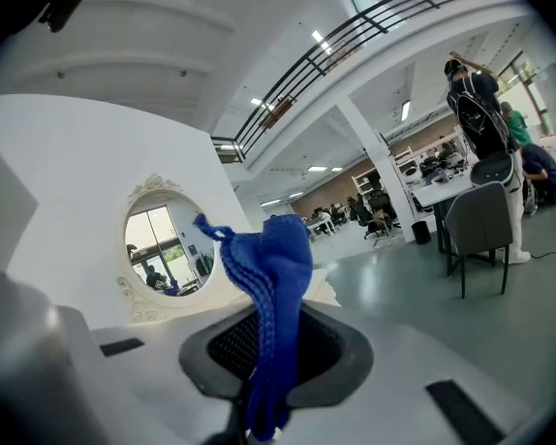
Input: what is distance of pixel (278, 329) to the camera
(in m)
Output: approx. 0.074m
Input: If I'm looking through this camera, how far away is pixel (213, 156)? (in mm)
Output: approx. 1009mm
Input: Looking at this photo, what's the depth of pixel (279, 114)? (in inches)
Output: approx. 98.4in
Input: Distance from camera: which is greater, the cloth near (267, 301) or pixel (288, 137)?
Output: pixel (288, 137)
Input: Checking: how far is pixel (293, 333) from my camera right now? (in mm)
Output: approx. 75mm
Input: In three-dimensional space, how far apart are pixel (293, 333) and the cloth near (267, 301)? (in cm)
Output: approx. 2.5cm
